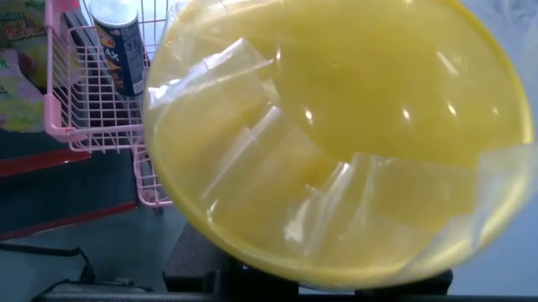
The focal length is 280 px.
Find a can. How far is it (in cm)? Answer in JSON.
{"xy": [114, 13], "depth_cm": 43.9}
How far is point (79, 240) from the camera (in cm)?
101.3
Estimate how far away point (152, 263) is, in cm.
104.1
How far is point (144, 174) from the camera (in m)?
1.063
